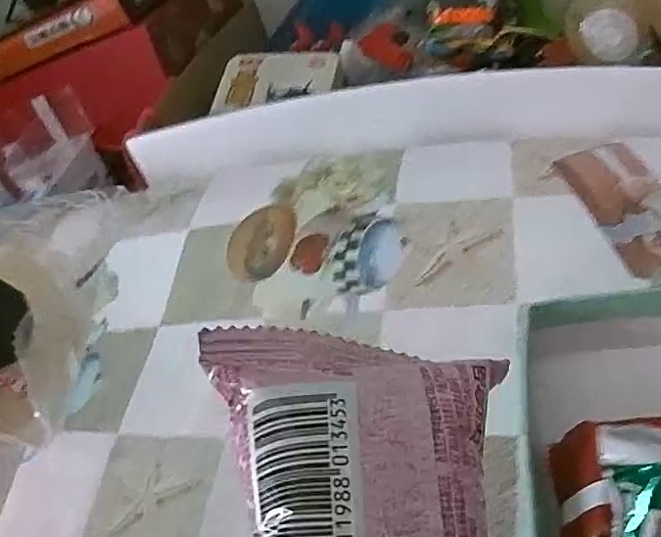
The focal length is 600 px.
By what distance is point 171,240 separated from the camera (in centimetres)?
35.8

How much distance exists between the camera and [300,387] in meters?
0.106

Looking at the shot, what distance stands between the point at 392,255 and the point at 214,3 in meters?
0.452

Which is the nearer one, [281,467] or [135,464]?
[281,467]

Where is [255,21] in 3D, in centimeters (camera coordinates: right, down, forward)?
(-8.9, -29.2, 65.9)

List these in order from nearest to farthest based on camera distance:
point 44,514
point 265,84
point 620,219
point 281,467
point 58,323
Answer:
point 281,467
point 58,323
point 44,514
point 620,219
point 265,84

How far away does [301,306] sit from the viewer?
29.6 cm

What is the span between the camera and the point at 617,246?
264mm

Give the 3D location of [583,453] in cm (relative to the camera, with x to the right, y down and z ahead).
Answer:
(8.3, 5.8, 17.8)

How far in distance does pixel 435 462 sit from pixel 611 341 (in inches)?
6.33

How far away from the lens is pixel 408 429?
0.099 metres

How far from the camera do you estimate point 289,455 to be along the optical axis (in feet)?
0.322

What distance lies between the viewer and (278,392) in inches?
4.17

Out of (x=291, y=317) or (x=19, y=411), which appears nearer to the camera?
(x=19, y=411)

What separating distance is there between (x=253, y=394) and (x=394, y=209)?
0.222 m

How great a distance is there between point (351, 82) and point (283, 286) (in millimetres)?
290

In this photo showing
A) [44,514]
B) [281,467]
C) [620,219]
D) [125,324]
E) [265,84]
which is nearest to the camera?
[281,467]

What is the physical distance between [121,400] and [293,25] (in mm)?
448

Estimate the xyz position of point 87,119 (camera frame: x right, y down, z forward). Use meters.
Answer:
(-0.241, -0.159, 0.562)

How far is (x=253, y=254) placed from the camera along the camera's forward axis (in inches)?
12.94

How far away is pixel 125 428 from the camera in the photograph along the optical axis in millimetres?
274

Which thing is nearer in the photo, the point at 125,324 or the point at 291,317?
the point at 291,317

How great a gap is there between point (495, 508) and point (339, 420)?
12.7 centimetres
